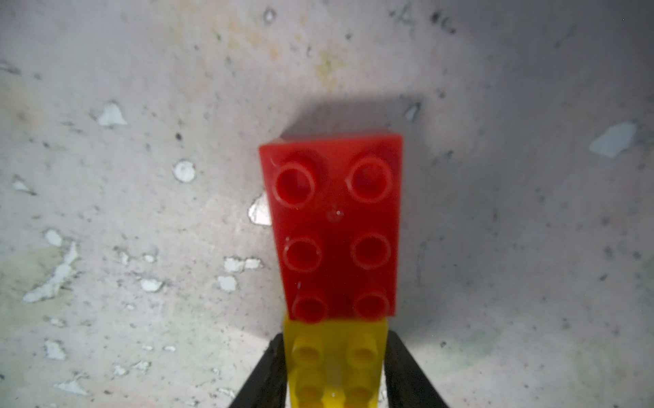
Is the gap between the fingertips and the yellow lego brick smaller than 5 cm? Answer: yes
